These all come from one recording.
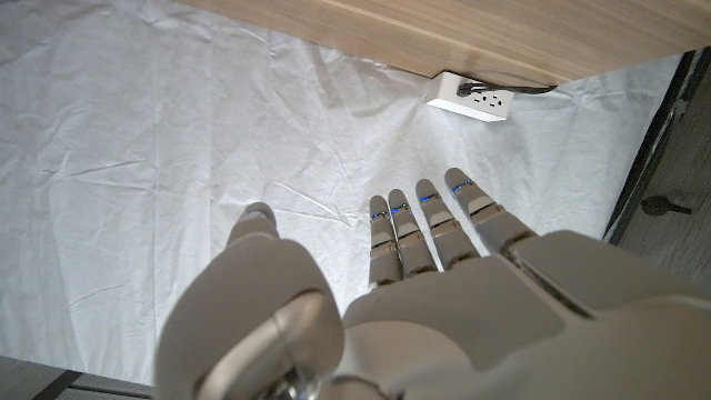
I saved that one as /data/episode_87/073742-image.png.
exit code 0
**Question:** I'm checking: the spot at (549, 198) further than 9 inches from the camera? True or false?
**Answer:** True.

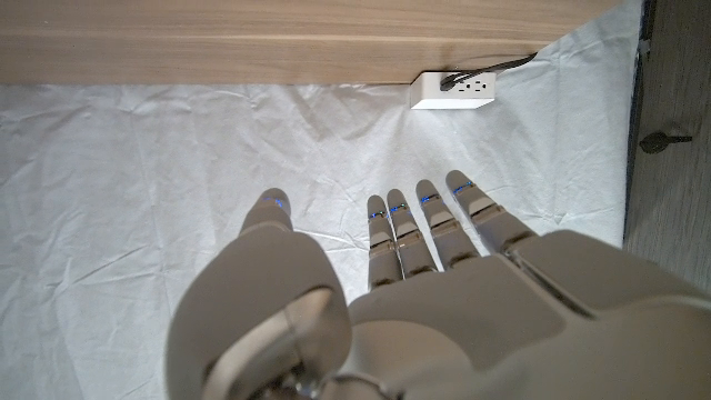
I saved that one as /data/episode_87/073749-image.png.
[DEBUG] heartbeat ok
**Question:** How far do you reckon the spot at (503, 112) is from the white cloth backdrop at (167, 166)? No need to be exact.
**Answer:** 27 inches.

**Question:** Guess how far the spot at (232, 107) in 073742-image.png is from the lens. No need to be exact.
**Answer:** 19 inches.

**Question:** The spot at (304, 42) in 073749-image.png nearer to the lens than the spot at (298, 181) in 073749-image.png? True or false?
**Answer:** True.

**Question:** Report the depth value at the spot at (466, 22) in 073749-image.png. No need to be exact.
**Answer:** 12 inches.

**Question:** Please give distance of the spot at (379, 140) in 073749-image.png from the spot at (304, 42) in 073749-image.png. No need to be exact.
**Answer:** 9 inches.

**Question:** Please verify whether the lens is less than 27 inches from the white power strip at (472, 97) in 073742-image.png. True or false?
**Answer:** True.

